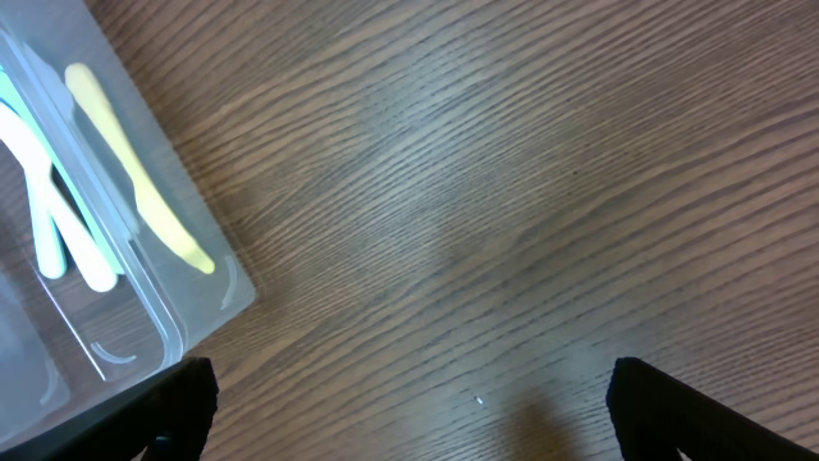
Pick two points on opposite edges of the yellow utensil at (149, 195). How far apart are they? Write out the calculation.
Real size ≈ 17.2 cm
Endpoints: (68, 68), (196, 268)
Size in pixels = √((196 - 68)² + (268 - 68)²) = 237 px
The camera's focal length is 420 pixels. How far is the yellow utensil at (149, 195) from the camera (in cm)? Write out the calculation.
Distance from the camera = focal length · real size / size in pixels = 420 · 17.2 / 237 = 30.5 cm
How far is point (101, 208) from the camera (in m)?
0.296
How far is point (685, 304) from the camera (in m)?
0.246
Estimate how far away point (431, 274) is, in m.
0.272
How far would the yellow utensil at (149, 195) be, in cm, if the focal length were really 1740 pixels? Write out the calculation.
Distance from the camera = focal length · real size / size in pixels = 1740 · 17.2 / 237 = 126.3 cm
